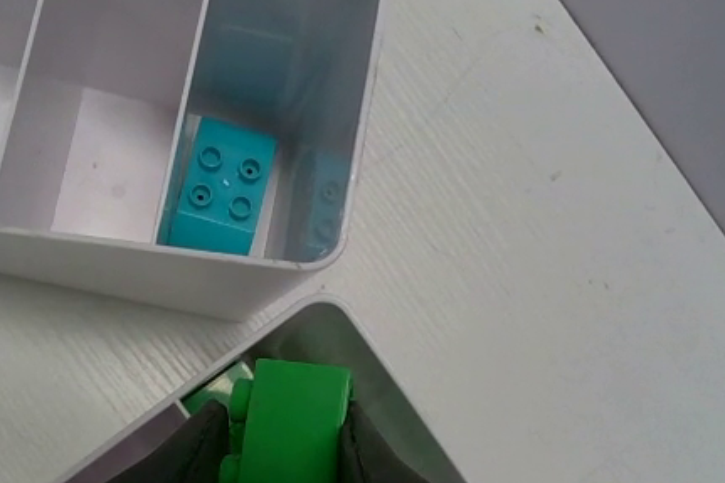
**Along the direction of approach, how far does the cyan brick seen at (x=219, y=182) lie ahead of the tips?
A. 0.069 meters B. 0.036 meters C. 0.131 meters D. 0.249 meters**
C

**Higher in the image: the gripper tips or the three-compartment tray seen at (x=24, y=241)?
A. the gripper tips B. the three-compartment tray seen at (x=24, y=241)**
B

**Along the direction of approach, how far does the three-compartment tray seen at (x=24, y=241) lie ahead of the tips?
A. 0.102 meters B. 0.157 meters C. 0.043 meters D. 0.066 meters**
D

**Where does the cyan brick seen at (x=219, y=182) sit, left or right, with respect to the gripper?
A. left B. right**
A

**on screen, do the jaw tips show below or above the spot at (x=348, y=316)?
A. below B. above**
A

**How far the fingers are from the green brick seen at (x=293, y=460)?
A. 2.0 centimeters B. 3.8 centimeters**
A

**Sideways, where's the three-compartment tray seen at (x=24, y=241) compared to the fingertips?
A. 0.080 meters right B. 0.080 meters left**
B

